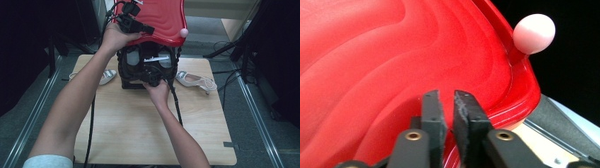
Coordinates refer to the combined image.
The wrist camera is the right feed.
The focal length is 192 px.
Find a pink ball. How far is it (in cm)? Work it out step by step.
Pixel: (534, 33)
Opposite edges: (521, 21), (546, 46)
Size in pixels = √((546 - 521)² + (46 - 21)²) = 35 px
Actual size ≈ 3.1 cm
Depth = focal length × actual size / size in pixels = 192 × 3.1 / 35 = 17.0 cm
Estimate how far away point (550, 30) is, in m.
0.156
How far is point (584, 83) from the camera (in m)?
1.055
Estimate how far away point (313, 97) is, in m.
0.095
